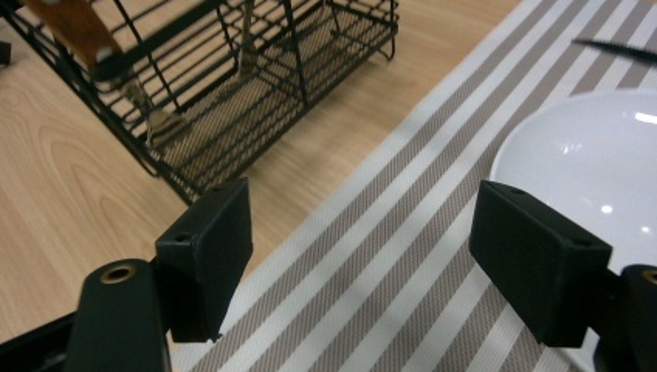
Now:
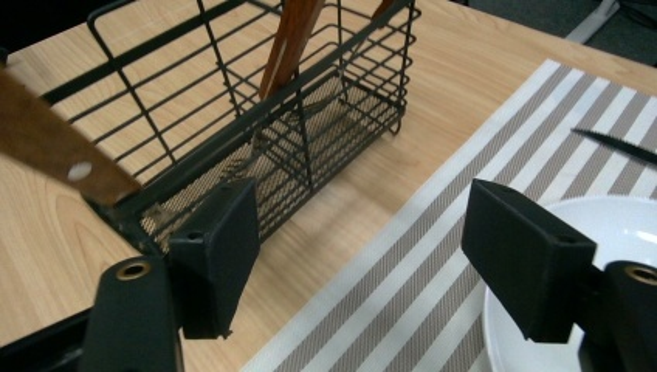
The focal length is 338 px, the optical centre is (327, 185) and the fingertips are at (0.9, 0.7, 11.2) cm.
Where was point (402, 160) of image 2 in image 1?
[397, 82]
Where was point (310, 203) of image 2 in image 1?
[304, 126]
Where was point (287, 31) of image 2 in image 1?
out of view
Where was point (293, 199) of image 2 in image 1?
[287, 120]
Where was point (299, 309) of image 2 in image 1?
[301, 222]
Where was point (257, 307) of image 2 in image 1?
[259, 224]
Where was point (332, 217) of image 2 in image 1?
[330, 139]
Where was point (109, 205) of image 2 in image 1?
[89, 62]
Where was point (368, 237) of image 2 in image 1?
[366, 153]
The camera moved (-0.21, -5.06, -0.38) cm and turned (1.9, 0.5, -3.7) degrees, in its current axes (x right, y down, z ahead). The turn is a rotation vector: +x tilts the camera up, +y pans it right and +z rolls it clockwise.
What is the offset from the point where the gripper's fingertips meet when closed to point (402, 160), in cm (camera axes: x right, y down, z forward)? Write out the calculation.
Same point in image 1: (397, 82)
Lens distortion: small
Corrected for the turn = (397, 82) rotated by (-1.9, -0.5, 3.7) degrees = (399, 99)
Disparity in y = 99 − 160 = -61 px
Pixels from centre = 99 − 185 = -86 px
Depth = (focal length × move down − pixels from centre × move ahead) / disparity = (338 × (-5.06) − (-86) × (-0.38)) / (-61) = (-1710.28 − 32.68) / (-61) = -1742.96 / (-61) = 28.6 cm
Right of the camera = (x − centre x) × depth / focal length = (402 − 327) × 28.6 / 338 = 6.3 cm
Down from the camera = (y − centre y) × depth / focal length = (160 − 185) × 28.6 / 338 = -2.1 cm
From the fingertips = (right, down, depth) − fingertips = (6.3, -2.1, 28.6) − (0.9, 0.7, 11.2) = (5.4, -2.8, 17.4) cm
Between the fingers? no
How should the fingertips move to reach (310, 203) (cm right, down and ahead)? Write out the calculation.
Same point in image 1: (304, 126)
Lens distortion: small
Corrected for the turn = (304, 126) rotated by (-1.9, -0.5, 3.7) degrees = (305, 136)
Disparity in y = 136 − 203 = -67 px
Pixels from centre = 136 − 185 = -49 px
Depth = (focal length × move down − pixels from centre × move ahead) / disparity = (338 × (-5.06) − (-49) × (-0.38)) / (-67) = (-1710.28 − 18.62) / (-67) = -1728.9 / (-67) = 25.8 cm
Right of the camera = (x − centre x) × depth / focal length = (310 − 327) × 25.8 / 338 = -1.3 cm
Down from the camera = (y − centre y) × depth / focal length = (203 − 185) × 25.8 / 338 = 1.4 cm
From the fingertips = (right, down, depth) − fingertips = (-1.3, 1.4, 25.8) − (0.9, 0.7, 11.2) = (-2.2, 0.7, 14.6) cm
Between the fingers? no
